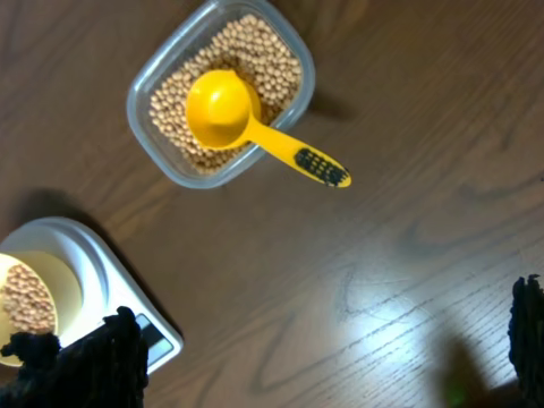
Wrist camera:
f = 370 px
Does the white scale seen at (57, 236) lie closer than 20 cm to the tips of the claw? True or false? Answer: False
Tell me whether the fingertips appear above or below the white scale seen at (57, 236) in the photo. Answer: Below
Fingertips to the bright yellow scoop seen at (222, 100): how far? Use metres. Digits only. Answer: 0.268
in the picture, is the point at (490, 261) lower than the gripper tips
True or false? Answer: False
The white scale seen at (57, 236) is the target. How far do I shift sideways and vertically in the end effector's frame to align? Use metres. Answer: 0.279 left, then 0.126 down
